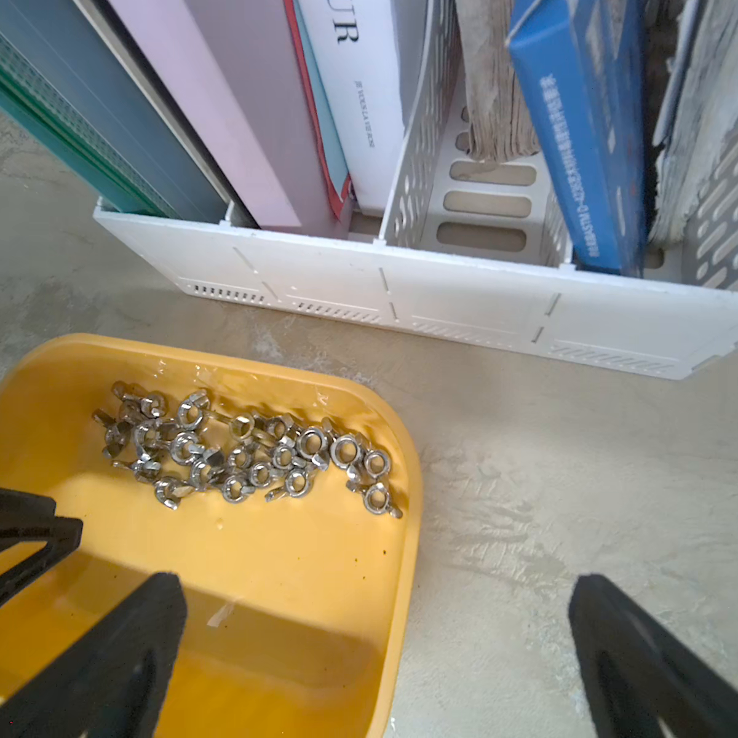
Q: For the fingertips to meet the white divided file holder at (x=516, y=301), what sideways, vertical and forward/back shift is required (millimetres)?
A: 65 to the right / 25 up / 128 forward
